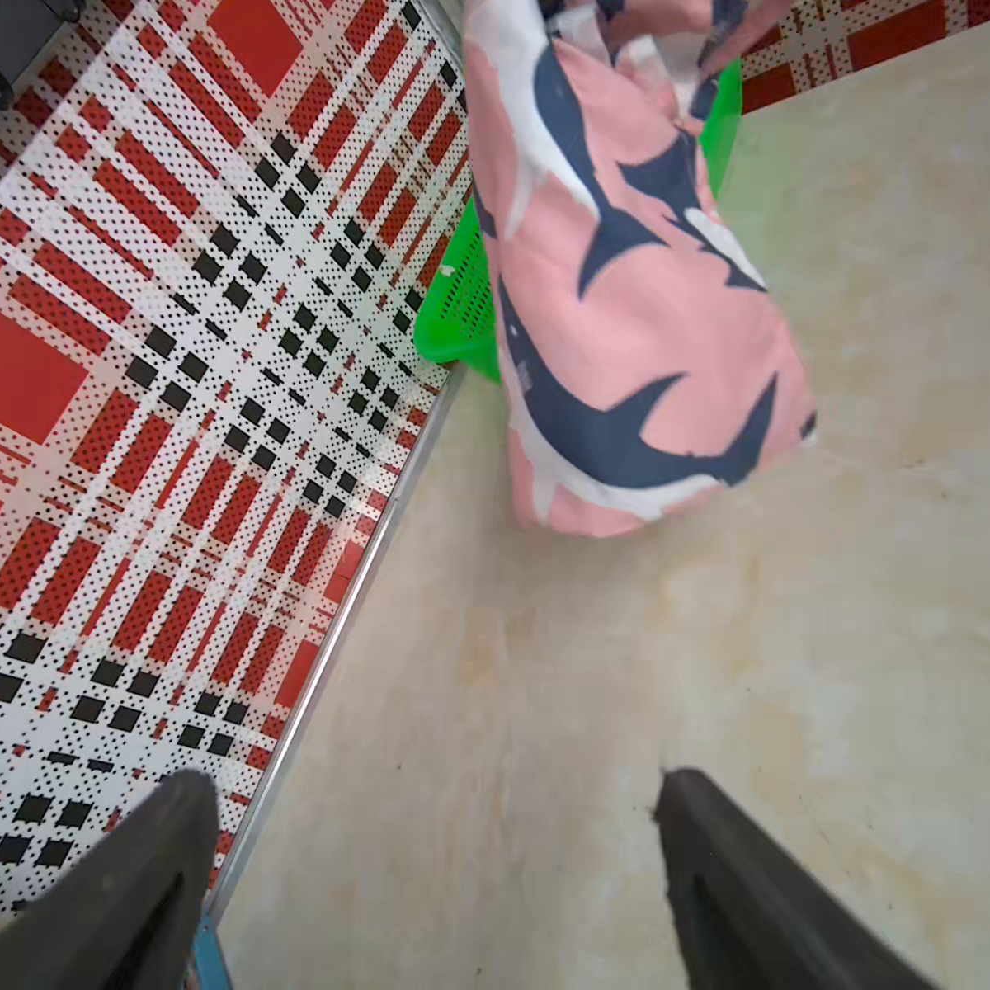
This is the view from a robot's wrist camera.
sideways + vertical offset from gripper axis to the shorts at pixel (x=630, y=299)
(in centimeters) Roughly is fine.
It's 9 cm right and 5 cm up in the gripper's frame.
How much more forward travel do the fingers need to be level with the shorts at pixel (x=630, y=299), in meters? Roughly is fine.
That'd be 0.18 m.
